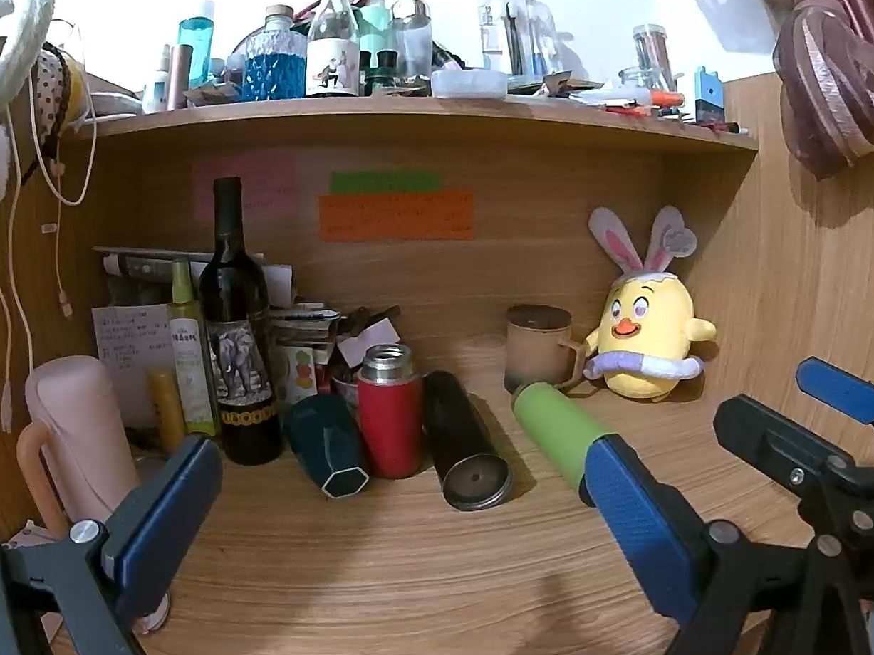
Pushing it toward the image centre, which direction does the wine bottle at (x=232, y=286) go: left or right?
Right
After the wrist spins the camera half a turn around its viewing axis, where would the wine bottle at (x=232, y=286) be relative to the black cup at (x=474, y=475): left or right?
Right
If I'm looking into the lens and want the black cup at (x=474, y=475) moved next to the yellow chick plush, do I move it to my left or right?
Left
